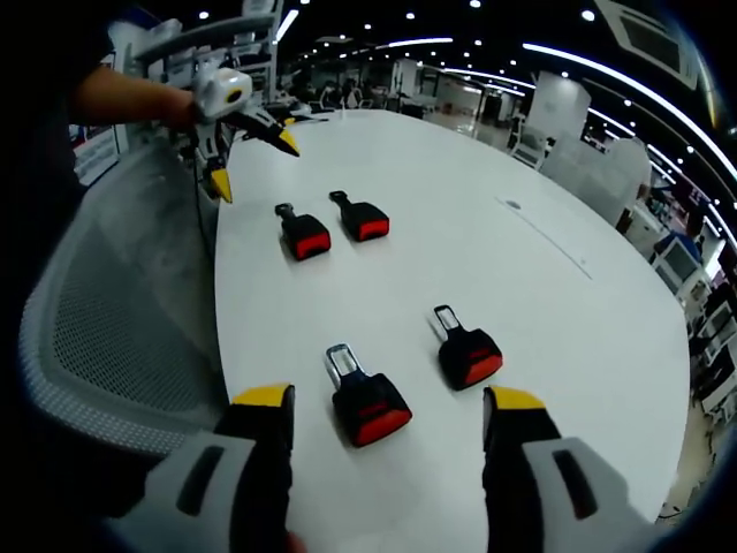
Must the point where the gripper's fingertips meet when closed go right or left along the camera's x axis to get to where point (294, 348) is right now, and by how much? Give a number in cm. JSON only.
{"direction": "left", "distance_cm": 8.0}

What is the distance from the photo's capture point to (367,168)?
53.2cm

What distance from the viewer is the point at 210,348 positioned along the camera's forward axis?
214 mm

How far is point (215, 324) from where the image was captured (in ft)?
0.782

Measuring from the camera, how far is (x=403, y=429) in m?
0.171

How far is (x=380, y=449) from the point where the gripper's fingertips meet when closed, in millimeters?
75

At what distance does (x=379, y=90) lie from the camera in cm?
432.8

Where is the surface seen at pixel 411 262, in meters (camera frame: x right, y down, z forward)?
(0.046, -0.027, 0.309)

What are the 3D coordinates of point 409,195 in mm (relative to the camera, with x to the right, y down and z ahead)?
(65, -169, 446)

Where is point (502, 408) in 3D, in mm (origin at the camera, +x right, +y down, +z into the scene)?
(53, 53, 83)

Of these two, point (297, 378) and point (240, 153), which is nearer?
point (297, 378)

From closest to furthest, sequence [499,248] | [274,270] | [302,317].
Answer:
[302,317], [274,270], [499,248]

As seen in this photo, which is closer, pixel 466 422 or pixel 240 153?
pixel 466 422

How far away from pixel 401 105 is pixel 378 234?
575.7 centimetres

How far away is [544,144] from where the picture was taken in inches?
81.24

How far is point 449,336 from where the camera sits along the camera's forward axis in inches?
8.54

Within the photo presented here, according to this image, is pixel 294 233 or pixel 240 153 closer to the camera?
pixel 294 233

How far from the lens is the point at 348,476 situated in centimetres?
14.0

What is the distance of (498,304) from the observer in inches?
10.69

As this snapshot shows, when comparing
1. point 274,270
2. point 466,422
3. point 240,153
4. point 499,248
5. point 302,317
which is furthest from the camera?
point 240,153

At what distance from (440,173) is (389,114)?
1.187 meters

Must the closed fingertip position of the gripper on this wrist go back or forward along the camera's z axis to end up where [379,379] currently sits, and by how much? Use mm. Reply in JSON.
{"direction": "forward", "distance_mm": 53}

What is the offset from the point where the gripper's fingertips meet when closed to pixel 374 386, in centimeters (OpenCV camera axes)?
(-0.5, 1.6, 4.6)

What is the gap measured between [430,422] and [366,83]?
6306 millimetres

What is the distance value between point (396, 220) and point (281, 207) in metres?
0.194

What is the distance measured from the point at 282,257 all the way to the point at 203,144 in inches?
7.82

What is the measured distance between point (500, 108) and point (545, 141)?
314.3cm
